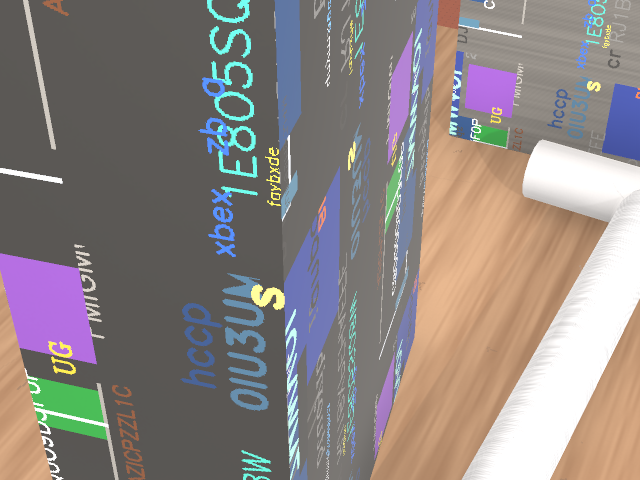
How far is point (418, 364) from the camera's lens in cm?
40.9

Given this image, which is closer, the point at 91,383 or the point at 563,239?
the point at 91,383

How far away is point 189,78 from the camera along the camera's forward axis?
0.179 metres

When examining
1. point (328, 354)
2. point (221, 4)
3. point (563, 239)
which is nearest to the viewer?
point (221, 4)

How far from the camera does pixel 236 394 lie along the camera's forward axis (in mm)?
226

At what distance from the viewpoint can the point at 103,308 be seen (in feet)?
0.724

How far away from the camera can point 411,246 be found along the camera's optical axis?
0.366 metres

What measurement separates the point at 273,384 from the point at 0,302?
0.248 metres

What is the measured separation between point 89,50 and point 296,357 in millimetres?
78

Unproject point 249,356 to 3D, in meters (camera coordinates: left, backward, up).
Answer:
(0.014, -0.217, -0.024)

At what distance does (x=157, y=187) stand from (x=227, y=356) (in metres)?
0.042

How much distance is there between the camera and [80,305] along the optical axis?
0.729 feet

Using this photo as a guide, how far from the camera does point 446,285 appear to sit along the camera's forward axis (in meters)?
0.444

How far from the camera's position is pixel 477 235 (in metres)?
0.470

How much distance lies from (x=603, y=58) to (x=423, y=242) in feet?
0.374

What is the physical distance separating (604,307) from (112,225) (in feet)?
0.794

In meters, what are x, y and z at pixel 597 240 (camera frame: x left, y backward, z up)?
(-0.121, -0.467, 0.000)

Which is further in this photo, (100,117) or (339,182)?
(339,182)

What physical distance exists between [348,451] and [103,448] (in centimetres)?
8.5

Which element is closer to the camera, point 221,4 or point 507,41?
point 221,4

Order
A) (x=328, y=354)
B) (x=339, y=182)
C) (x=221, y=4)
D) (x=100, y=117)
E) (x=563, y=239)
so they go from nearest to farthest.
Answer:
(x=221, y=4)
(x=100, y=117)
(x=339, y=182)
(x=328, y=354)
(x=563, y=239)

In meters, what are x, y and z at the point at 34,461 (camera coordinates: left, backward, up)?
(0.099, -0.373, -0.077)

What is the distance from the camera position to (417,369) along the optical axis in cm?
40.7
